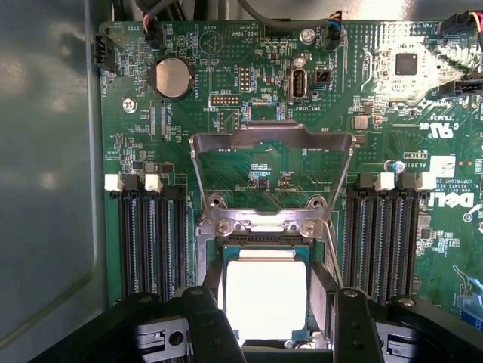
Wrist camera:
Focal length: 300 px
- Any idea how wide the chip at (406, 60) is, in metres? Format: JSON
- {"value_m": 0.011}
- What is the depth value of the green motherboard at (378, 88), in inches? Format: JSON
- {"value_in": 6.1}
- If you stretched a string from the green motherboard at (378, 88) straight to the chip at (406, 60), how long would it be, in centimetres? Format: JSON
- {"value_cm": 2.0}
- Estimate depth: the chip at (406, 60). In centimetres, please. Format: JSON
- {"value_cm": 15.2}
